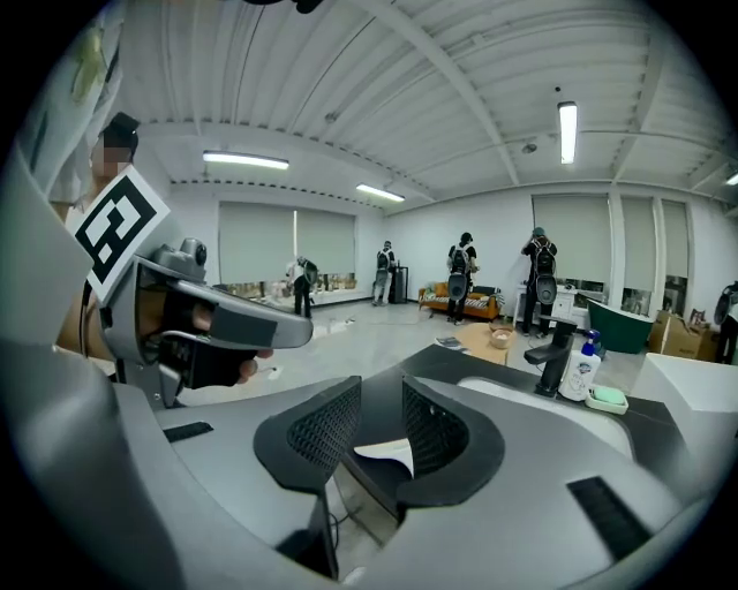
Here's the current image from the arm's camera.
[request] How far does the squeegee at pixel column 386, row 453 lie from the point of view of this shot, in m?
[reply] 0.20 metres
[request] How far away does the point at column 307, row 169 sit from the point where this was shot, in m?
[reply] 2.66 metres
[request] Please tell me the depth of the point at column 247, row 383 as seen from the camera. Measure in m.
[reply] 1.29 metres
[request] Depth reading at the point at column 401, row 138, in m?
[reply] 1.90 metres
[request] In three-dimensional space, how far apart are the squeegee at pixel column 386, row 453 and the point at column 247, row 383, in m?
[reply] 1.75 metres
[request] how far away is the point at column 427, row 266 from the camera in this shot
Measure in m.
[reply] 4.28 metres
